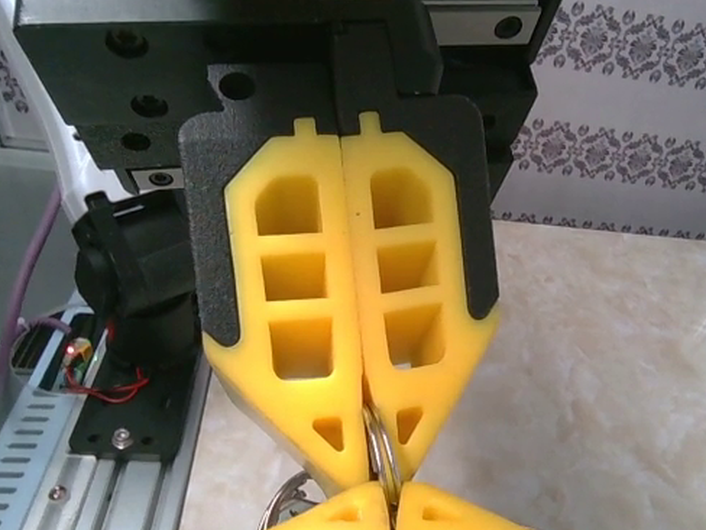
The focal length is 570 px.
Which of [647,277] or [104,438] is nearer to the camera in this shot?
[104,438]

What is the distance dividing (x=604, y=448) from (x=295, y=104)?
43.5 centimetres

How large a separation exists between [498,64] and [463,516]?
0.103 m

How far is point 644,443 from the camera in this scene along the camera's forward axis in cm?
44.5

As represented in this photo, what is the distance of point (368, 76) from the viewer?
102 millimetres

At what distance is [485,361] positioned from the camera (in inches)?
19.69

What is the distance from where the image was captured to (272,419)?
9.4 cm

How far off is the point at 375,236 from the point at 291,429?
35 mm

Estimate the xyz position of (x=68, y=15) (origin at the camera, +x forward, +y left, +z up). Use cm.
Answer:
(9.9, 4.7, 4.1)

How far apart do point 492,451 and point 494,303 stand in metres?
0.361

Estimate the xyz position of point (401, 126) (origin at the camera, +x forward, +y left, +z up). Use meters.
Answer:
(0.101, -0.009, 0.024)

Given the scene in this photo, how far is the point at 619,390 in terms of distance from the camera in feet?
1.605

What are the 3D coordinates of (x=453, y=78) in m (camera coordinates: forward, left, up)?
(0.133, -0.023, 0.043)

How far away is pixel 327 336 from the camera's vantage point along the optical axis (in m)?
0.102

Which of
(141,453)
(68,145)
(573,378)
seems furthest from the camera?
(573,378)

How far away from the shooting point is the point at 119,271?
35.3 cm

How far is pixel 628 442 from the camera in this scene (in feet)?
1.460

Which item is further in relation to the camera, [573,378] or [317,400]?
[573,378]

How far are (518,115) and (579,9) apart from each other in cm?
56.1

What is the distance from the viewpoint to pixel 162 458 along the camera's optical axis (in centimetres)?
39.0

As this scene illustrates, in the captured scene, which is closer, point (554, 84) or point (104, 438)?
point (104, 438)

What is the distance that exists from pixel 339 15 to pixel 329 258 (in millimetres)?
44

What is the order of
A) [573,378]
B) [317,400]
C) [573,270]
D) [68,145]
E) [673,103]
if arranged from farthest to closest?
[673,103] → [573,270] → [573,378] → [68,145] → [317,400]
